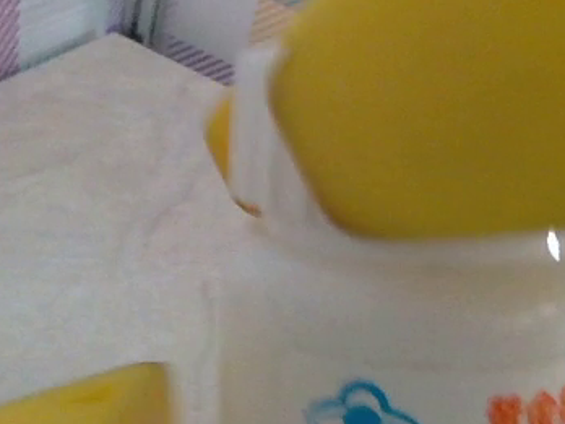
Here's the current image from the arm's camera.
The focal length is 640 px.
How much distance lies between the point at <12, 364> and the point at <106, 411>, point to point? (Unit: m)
0.310 m.
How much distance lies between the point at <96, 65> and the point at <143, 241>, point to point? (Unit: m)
0.230 m.
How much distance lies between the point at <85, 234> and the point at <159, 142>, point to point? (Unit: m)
0.125 m.
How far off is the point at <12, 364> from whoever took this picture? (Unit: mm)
360 mm.
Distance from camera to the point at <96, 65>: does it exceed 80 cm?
No.
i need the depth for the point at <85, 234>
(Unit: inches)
17.4 in.
